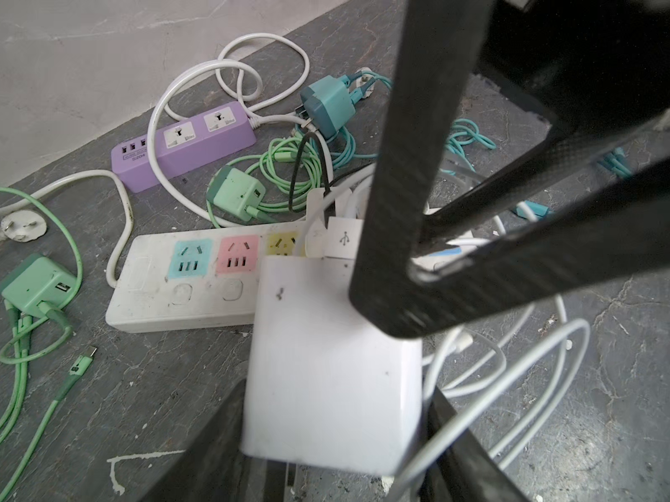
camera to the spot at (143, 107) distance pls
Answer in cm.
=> Approximately 43.2 cm.
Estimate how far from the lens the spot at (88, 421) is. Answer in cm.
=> Approximately 21.9 cm.
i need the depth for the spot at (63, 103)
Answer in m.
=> Approximately 0.369 m.
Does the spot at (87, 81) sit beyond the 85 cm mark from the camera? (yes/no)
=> No.
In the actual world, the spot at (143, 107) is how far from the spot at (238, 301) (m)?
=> Approximately 0.397 m.
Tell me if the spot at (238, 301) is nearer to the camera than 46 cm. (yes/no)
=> Yes.
